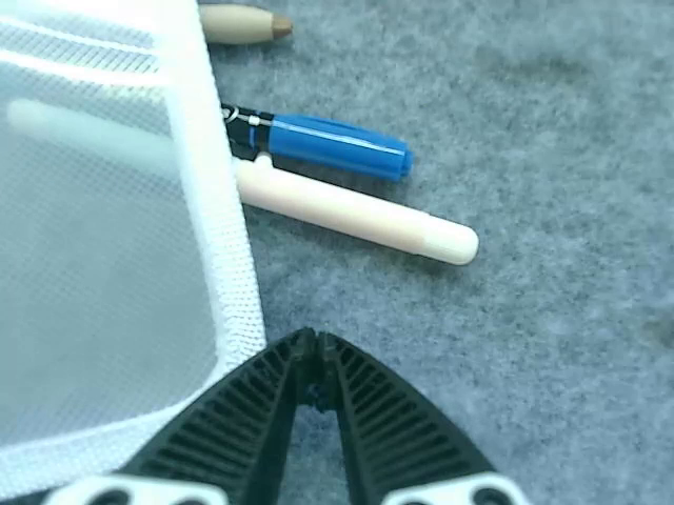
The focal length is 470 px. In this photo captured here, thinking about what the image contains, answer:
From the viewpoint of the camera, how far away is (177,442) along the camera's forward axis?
88 millimetres

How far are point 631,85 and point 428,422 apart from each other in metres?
0.121

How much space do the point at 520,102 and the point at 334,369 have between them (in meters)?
0.097

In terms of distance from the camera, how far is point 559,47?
0.146 m

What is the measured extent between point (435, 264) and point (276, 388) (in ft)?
0.194

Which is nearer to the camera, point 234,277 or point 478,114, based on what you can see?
point 234,277

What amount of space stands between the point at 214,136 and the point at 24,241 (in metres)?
0.057

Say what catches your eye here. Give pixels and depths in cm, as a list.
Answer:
- blue pen [328,142]: 13.2 cm
- brown-tipped stick [243,21]: 14.1 cm
- cream pen [358,216]: 13.1 cm

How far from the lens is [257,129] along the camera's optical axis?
0.132 m

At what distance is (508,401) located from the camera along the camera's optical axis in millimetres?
132

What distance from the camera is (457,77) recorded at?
145 mm

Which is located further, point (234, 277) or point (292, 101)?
point (292, 101)

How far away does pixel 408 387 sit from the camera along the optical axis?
10.3 cm

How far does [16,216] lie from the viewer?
126mm

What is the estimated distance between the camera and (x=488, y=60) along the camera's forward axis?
146mm

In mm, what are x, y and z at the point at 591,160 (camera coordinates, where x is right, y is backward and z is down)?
(72, -141, -27)

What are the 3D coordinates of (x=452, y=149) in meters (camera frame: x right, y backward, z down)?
(0.031, -0.142, -0.031)
